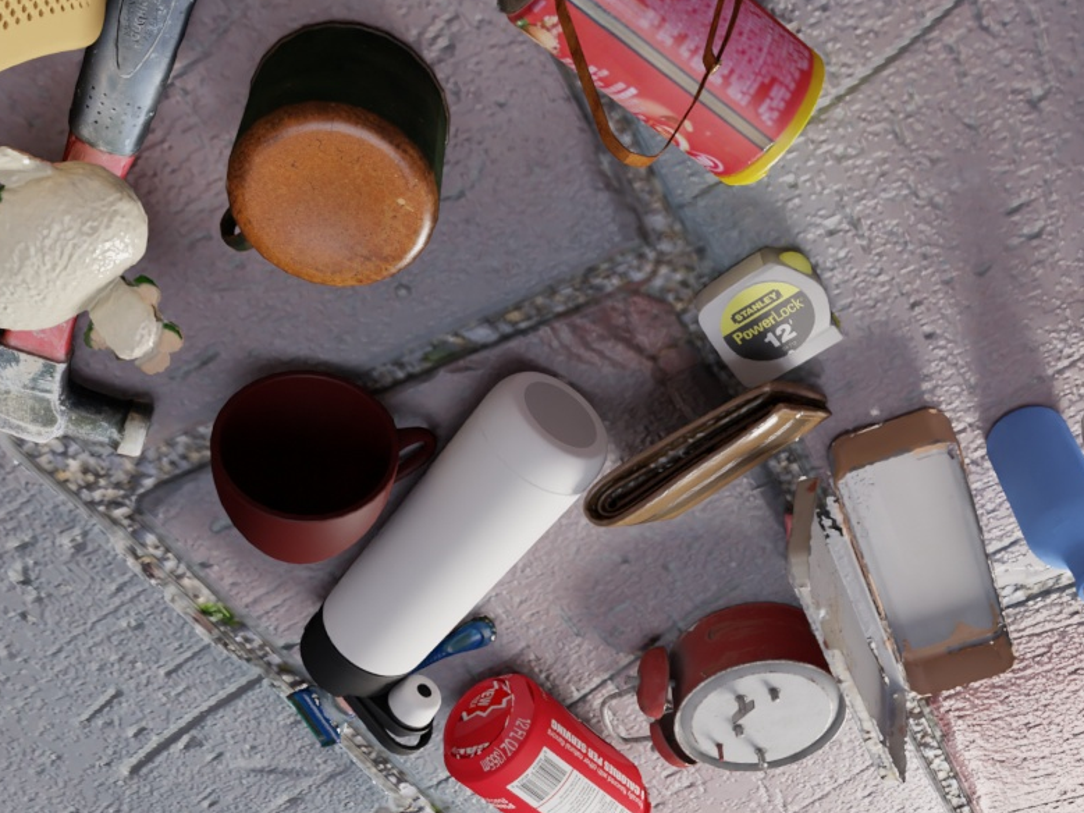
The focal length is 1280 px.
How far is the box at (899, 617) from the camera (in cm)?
74.5
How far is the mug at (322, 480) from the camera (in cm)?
65.0
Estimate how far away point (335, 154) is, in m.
0.492
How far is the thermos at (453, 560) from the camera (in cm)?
68.9
